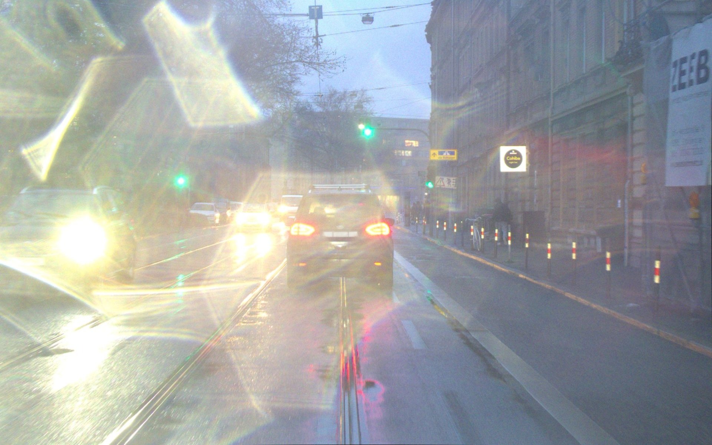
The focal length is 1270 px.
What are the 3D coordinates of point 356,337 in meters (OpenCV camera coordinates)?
(0.06, 1.96, 20.98)

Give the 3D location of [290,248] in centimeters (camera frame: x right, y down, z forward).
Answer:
(-105, 50, 2097)

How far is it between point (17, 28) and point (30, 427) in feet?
128

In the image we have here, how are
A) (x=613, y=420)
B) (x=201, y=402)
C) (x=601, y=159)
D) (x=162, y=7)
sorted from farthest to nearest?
(x=162, y=7), (x=601, y=159), (x=201, y=402), (x=613, y=420)

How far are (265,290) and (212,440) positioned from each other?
1280cm

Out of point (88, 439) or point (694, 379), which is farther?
point (694, 379)

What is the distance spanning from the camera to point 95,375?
10.6 meters

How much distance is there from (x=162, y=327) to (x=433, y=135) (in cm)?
4772

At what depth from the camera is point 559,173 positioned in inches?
1707

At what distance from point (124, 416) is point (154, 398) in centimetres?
77

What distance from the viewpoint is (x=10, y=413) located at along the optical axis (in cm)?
870

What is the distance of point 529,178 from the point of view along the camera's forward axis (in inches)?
1997

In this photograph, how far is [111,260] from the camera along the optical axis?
19.5m

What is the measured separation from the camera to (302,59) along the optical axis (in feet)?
92.6

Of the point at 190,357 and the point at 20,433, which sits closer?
the point at 20,433

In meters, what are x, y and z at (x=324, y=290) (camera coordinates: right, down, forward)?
(-0.48, 1.20, 21.00)

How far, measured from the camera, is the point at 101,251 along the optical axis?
1948cm

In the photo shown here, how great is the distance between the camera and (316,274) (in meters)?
21.0

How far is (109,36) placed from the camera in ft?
129

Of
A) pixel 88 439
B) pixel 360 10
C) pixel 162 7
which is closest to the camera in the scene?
pixel 88 439

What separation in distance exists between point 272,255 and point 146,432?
40.8ft

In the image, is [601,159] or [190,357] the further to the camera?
[601,159]

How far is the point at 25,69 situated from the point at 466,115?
25309mm
